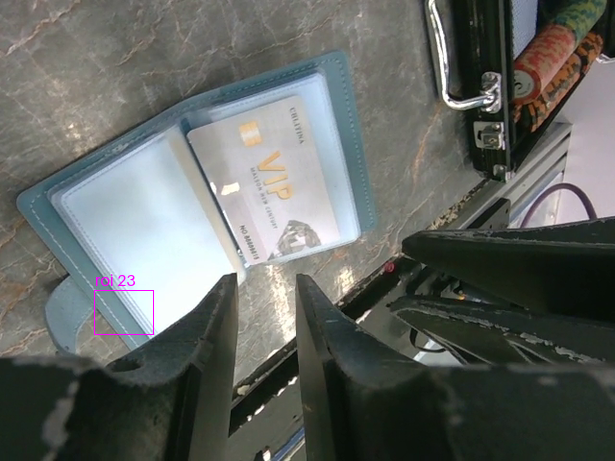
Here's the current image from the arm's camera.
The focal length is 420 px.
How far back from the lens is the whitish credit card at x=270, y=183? Close to 20.9 cm.
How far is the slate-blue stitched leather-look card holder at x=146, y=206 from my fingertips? About 7.0 cm from the slate-blue stitched leather-look card holder at x=146, y=206.
